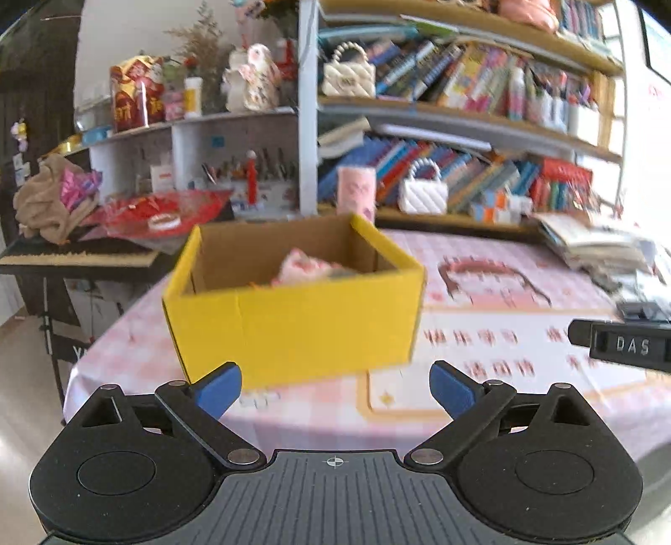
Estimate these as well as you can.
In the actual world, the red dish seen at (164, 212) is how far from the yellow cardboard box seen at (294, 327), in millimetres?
roughly 625 millimetres
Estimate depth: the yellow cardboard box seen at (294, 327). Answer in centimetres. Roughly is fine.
roughly 28 centimetres
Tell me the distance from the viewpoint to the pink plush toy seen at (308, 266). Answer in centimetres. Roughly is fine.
roughly 38 centimetres
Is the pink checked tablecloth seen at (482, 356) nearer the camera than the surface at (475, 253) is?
yes
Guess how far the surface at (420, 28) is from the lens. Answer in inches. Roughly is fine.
roughly 22 inches
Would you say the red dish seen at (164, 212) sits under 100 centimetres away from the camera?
yes
